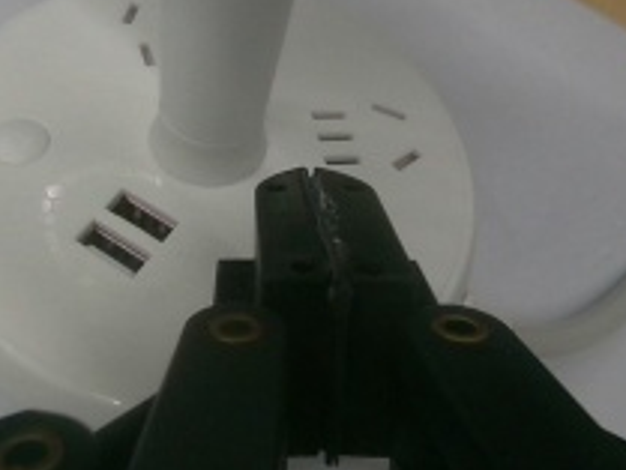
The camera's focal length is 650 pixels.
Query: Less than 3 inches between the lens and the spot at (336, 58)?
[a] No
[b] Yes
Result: a
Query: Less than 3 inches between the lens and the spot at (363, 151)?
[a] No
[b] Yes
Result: a
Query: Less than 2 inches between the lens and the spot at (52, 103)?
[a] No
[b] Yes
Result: a
